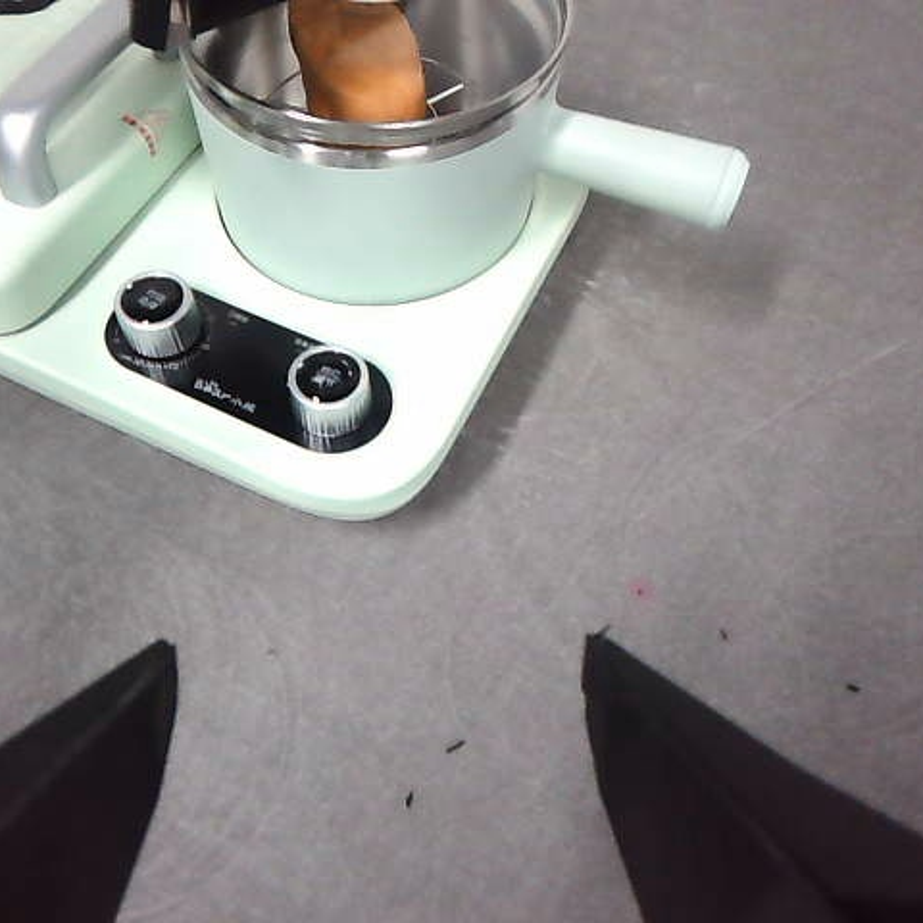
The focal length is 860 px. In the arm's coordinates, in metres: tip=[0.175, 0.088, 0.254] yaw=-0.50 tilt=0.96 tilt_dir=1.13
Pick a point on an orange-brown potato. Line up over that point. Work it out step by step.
Orange-brown potato: at (354, 64)
Going straight down, the gripper lands at: (422, 897)
Gap right in the image: about -0.018 m
Gap up in the image: about 0.277 m
Image right, in the arm's axes = (cos(yaw), sin(yaw)) = (cos(-0.50), sin(-0.50)) = (0.878, -0.479)
Image up, in the arm's axes = (-sin(yaw), cos(yaw)) = (0.479, 0.878)
Move = gap right * image right + gap up * image up = -0.018 * (0.878, -0.479) + 0.277 * (0.479, 0.878) = (0.117, 0.252) m
New position = tip + move = (0.175, 0.088) + (0.117, 0.252) = (0.292, 0.340) m
Distance to move = sqrt(0.117^2 + 0.252^2) = 0.278 m
Lined up to begin with (within 0.02 m)? 0.278 >= 0.02, so no
